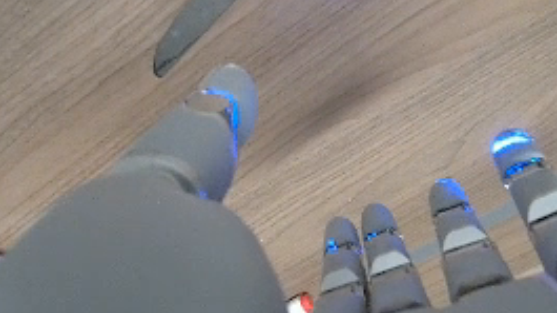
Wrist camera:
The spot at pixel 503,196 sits 15.7 inches from the camera.
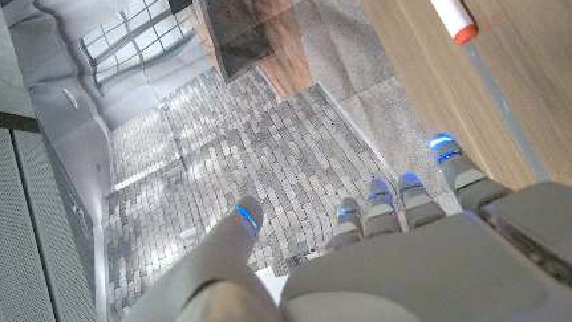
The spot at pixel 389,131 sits 21.1 inches from the camera.
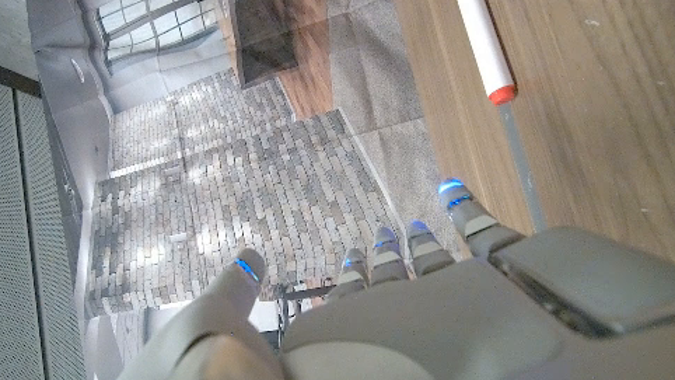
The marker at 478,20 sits 10.0 inches from the camera.
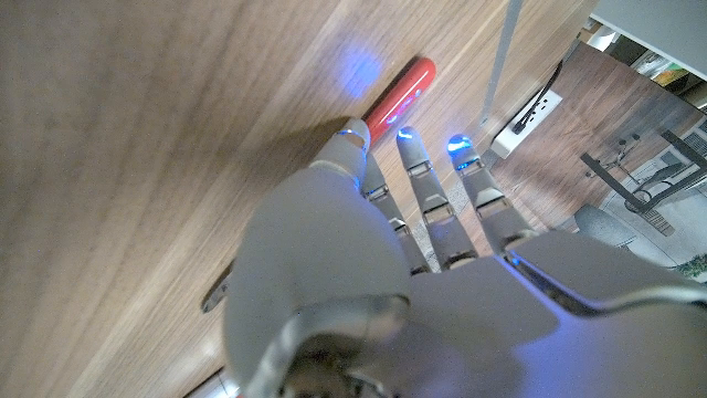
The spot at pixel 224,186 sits 3.7 inches from the camera.
